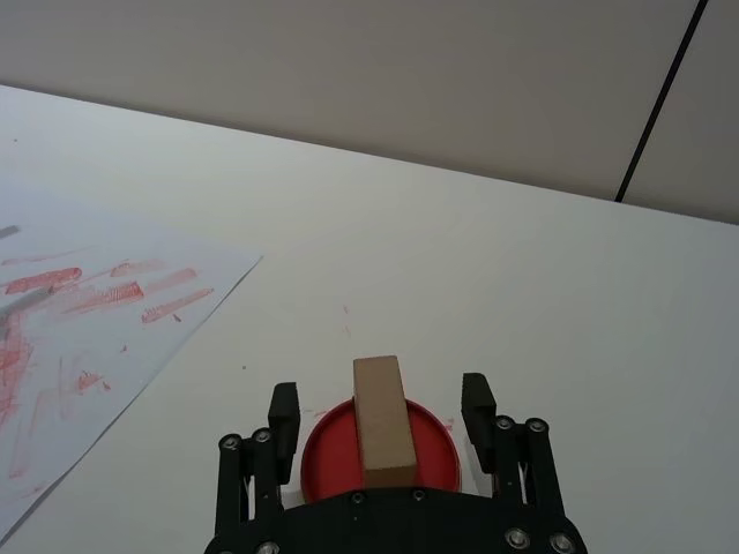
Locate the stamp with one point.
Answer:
(383, 421)

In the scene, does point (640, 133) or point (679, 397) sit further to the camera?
point (640, 133)

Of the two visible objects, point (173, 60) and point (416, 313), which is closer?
point (416, 313)

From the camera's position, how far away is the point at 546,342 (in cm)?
24.8

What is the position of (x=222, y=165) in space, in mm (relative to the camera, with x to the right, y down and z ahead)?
(-122, -95, 384)

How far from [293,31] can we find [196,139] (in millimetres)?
137

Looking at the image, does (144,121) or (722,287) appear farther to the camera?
(144,121)

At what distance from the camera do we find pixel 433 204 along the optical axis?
0.336 metres

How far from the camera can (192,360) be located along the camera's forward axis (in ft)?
0.788

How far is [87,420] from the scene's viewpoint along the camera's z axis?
21.4 centimetres

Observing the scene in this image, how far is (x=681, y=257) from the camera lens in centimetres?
28.6

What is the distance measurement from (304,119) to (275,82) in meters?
0.038

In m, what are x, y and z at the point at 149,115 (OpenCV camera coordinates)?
(-0.219, -0.163, 0.455)

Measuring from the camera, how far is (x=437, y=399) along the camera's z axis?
0.733ft

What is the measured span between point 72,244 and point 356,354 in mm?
219

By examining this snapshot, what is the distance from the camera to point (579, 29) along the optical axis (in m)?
0.273

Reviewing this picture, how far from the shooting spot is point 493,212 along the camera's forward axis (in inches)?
12.81

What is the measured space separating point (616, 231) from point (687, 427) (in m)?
0.140
